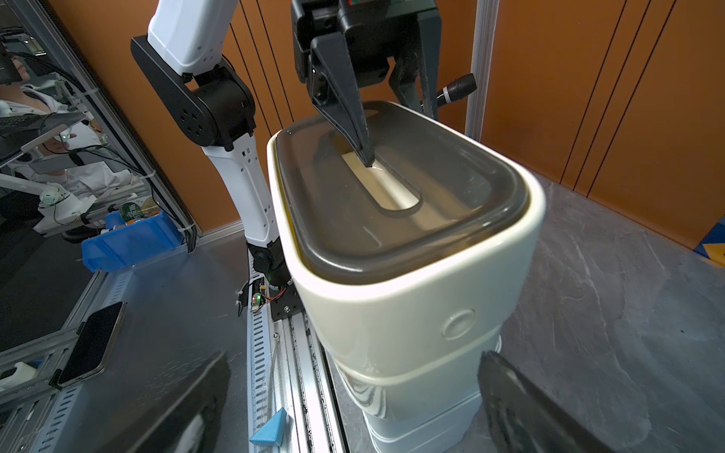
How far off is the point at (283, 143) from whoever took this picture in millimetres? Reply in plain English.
Estimated at 190 mm.
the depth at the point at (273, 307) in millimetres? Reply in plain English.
About 548 mm.
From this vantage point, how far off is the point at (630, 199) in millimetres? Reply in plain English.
About 575 mm.
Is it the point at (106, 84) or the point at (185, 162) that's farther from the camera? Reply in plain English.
The point at (185, 162).
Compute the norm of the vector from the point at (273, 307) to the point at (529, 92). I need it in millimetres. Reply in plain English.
Around 857 mm, point to point.
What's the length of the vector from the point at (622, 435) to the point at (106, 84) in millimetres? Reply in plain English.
approx 1069 mm
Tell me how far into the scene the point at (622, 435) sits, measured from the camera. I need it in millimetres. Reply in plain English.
323 mm.
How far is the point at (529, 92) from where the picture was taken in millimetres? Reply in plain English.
Estimated at 714 mm.
